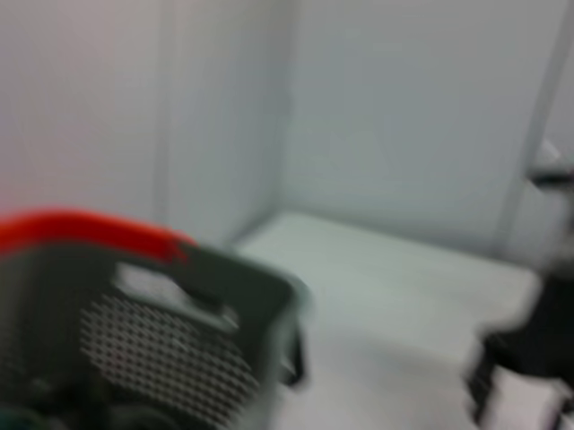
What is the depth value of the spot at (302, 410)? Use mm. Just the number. 521
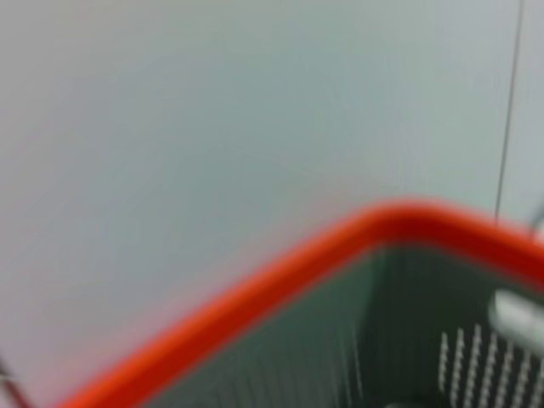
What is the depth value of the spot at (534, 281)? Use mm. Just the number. 276
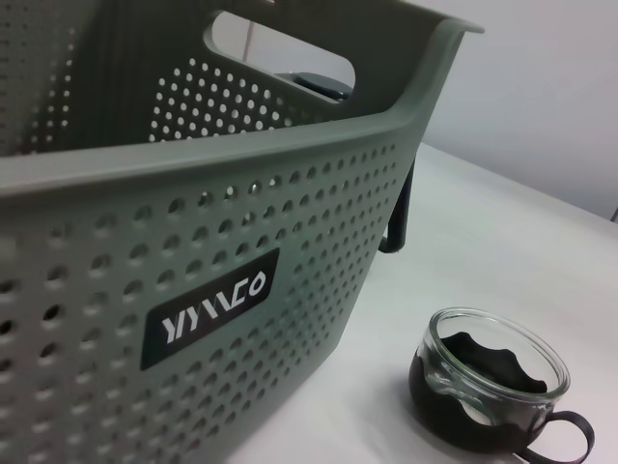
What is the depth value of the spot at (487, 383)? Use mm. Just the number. 283
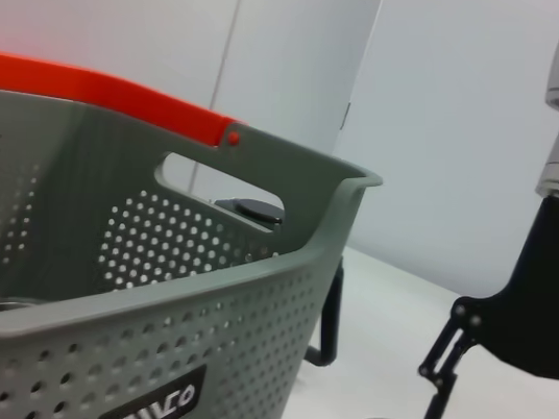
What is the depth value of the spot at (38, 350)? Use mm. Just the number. 184
